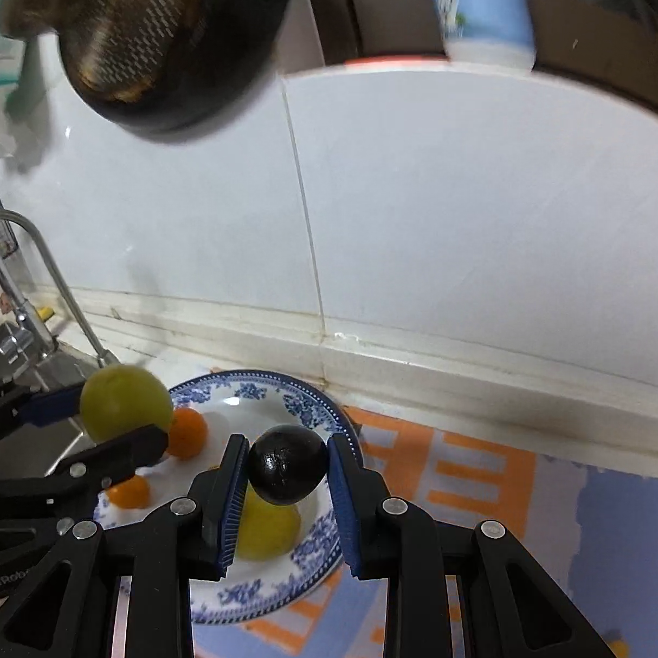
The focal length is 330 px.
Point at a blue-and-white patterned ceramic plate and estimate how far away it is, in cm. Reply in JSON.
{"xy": [282, 589], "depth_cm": 16.0}
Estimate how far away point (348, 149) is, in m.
0.170
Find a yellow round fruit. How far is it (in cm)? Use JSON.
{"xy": [269, 528], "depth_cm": 16.7}
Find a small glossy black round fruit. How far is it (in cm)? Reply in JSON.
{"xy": [287, 465], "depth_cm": 10.2}
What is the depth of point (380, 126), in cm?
15.1
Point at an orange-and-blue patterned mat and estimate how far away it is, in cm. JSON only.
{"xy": [488, 479], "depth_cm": 19.2}
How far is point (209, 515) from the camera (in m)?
0.072
